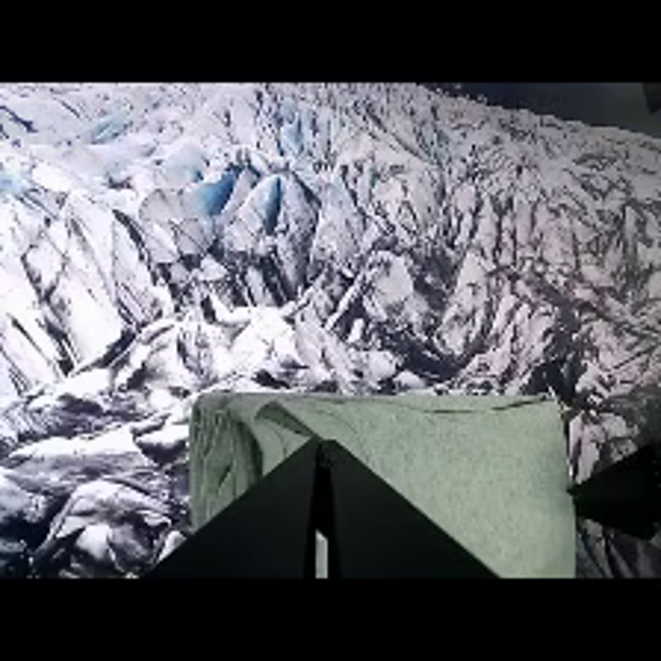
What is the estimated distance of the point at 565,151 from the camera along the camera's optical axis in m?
0.783

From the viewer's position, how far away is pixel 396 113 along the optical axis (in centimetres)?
67.7

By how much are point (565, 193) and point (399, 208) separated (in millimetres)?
229

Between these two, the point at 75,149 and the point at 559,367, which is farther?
the point at 559,367

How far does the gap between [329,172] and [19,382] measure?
0.316 meters

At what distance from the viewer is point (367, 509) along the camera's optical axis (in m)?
0.122

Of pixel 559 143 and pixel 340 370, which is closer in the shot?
pixel 340 370

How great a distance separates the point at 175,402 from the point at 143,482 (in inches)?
2.41

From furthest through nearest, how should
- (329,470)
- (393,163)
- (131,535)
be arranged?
(393,163) → (131,535) → (329,470)

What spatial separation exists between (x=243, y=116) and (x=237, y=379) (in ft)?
0.731

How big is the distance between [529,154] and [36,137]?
49.9 centimetres

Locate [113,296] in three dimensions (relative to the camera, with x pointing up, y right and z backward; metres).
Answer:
(0.033, -0.140, -0.508)

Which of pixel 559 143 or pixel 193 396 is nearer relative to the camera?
pixel 193 396

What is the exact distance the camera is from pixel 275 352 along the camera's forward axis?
0.564m

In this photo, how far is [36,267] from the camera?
0.485m

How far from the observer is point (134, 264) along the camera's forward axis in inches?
20.49

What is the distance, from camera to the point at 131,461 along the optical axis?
19.26 inches

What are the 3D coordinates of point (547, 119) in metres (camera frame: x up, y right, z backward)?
(0.246, 0.261, -0.778)

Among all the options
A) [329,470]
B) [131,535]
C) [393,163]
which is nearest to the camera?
[329,470]

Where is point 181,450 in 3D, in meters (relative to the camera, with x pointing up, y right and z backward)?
(-0.077, -0.092, -0.509)

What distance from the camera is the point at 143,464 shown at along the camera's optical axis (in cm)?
49.2

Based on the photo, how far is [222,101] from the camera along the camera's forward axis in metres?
0.585

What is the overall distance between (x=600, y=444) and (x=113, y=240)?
524mm
